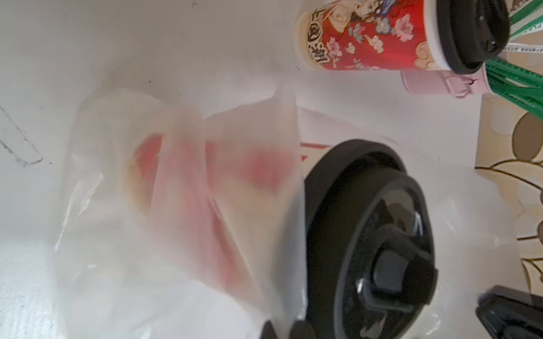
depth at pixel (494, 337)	7.8 inches
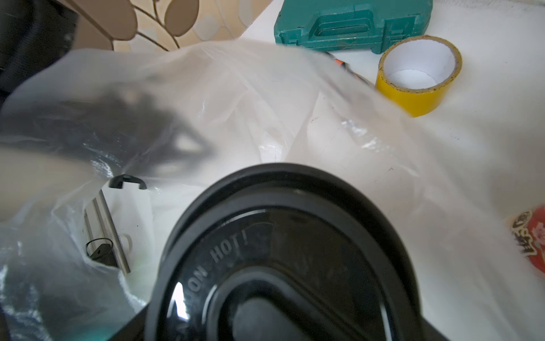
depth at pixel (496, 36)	10.9 inches
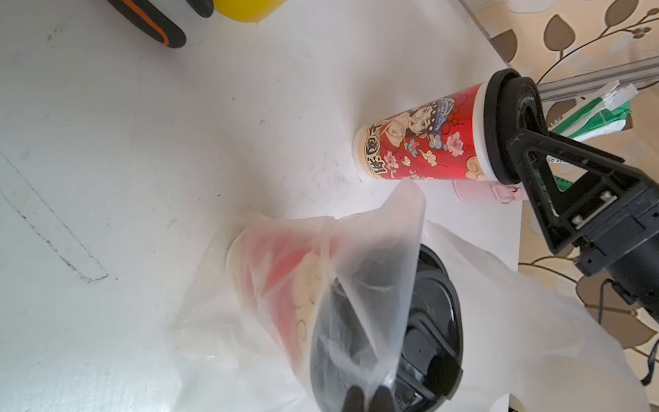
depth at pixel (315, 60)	13.5 inches
